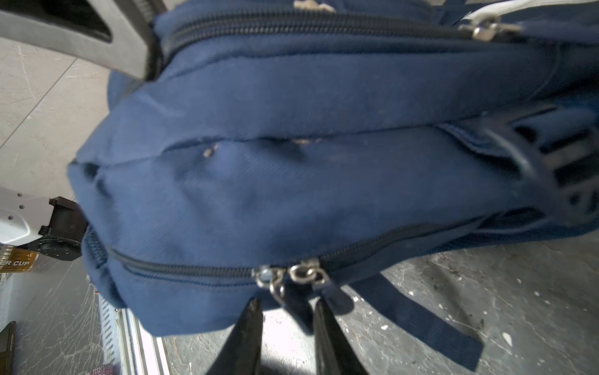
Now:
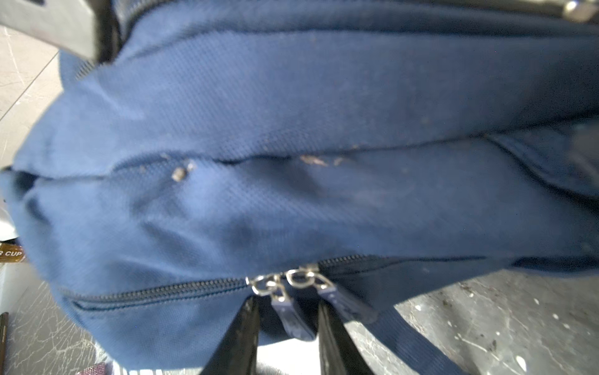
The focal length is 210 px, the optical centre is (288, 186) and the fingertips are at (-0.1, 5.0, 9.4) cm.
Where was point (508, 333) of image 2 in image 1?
[495, 312]
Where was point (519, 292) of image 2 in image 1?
[503, 273]
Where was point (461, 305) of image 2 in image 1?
[450, 288]
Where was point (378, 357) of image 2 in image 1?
[376, 341]
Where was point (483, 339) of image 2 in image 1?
[472, 318]
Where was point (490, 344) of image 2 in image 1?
[478, 323]
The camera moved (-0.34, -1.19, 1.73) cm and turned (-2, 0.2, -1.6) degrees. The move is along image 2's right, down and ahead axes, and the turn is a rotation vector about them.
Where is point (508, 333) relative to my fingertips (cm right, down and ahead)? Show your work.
Match in image 1: (495, 312)
Lens distortion: small
Corrected for the turn = (495, 312) rotated by (2, -0.2, 1.6) degrees = (486, 307)
Shift in y = 307 - 333 = -26 px
Pixels from centre = 307 - 186 = 121 px
Depth = (focal length · move down - pixels from centre · move ahead) / shift = (210 · (-1.19) - 121 · 1.73) / (-26) = (-249.9 - 209.33) / (-26) = -459.23 / (-26) = 17.7 cm
Right of the camera ≈ 18.6 cm
Down from the camera ≈ 11.6 cm
Offset = (right, down, depth) - fingertips = (18.6, 11.6, 17.7) - (-0.1, 5.0, 9.4) = (18.7, 6.6, 8.3) cm
Between the fingers? no
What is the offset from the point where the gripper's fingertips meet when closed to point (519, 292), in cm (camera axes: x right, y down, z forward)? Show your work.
Match in image 1: (503, 273)
Lens distortion: small
Corrected for the turn = (503, 273) rotated by (2, -0.2, 1.6) degrees = (496, 270)
Shift in x = 496 - 519 = -23 px
Pixels from centre = 496 - 288 = 208 px
Depth = (focal length · move right - pixels from centre · move ahead) / shift = (210 · (-0.34) - 208 · 1.73) / (-23) = (-71.4 - 359.84) / (-23) = -431.24 / (-23) = 18.7 cm
Right of the camera ≈ 20.6 cm
Down from the camera ≈ 8.8 cm
Offset = (right, down, depth) - fingertips = (20.6, 8.8, 18.7) - (-0.1, 5.0, 9.4) = (20.7, 3.8, 9.3) cm
Between the fingers? no
